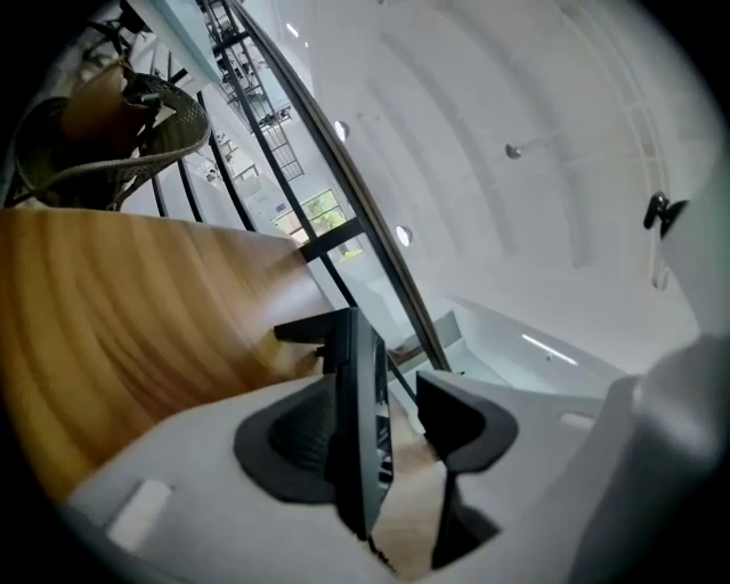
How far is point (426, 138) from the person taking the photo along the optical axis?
298.7 cm

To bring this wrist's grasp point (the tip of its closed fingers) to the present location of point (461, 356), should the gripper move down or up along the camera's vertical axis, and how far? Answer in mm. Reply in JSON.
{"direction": "down", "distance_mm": 1631}

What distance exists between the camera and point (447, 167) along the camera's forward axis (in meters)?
3.05

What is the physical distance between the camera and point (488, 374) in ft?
10.27

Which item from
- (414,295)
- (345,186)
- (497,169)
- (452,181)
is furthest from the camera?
(452,181)

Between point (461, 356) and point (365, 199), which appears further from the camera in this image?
point (461, 356)

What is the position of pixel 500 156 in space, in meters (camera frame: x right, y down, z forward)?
(2.190, -2.288, 2.063)

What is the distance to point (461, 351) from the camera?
161.00 inches

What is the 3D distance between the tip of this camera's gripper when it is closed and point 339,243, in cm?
52.4

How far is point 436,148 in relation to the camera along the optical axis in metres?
2.98

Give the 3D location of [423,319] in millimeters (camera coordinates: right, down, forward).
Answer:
(213, 115, 674)

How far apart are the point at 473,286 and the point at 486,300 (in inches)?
20.68

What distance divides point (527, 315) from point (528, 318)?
6.4 cm

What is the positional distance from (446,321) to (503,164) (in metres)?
3.37

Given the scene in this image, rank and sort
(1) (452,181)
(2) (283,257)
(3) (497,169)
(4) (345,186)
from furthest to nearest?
1. (1) (452,181)
2. (3) (497,169)
3. (4) (345,186)
4. (2) (283,257)

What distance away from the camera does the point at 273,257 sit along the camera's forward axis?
0.30 metres

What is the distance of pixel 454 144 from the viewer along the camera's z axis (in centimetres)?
259.1

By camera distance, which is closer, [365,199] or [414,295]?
[365,199]

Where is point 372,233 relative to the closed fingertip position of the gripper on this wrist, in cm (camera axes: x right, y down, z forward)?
(-0.3, -25.1, 45.8)

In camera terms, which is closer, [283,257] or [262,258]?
[262,258]

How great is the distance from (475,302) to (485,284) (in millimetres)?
470

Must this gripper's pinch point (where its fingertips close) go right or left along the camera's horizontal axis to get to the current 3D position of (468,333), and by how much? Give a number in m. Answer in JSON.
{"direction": "right", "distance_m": 2.373}

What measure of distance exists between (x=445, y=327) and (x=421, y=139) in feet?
14.52

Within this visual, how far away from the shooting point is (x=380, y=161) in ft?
14.83

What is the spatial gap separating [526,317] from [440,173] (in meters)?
3.38

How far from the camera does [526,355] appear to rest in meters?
2.60

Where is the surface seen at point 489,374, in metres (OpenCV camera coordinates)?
(2.586, 1.815, 3.108)
